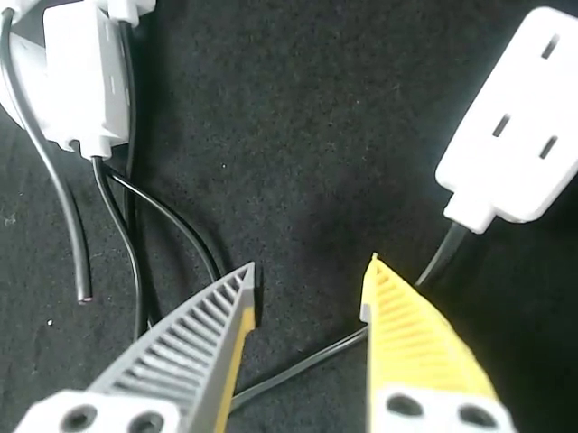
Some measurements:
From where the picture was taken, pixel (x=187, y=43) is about 15.6 cm away.
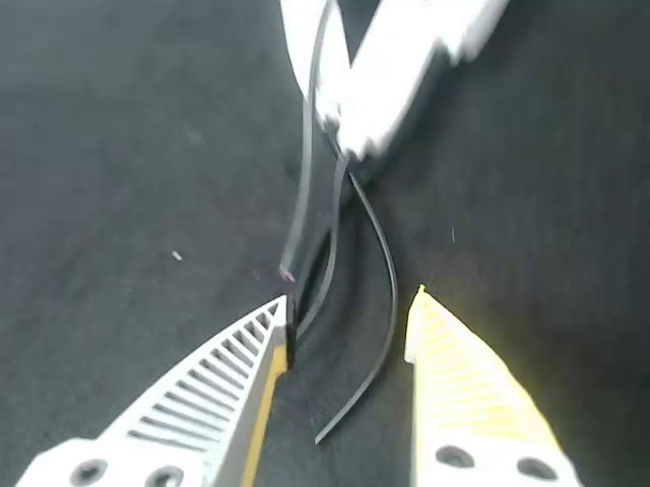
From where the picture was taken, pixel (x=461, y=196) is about 17.3 cm away.
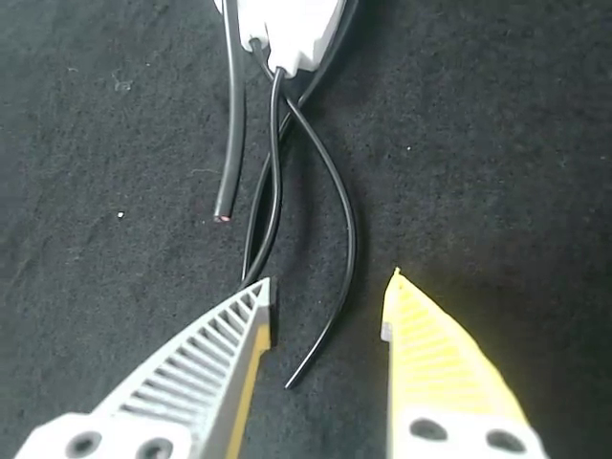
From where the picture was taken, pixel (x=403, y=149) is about 14.5 cm away.
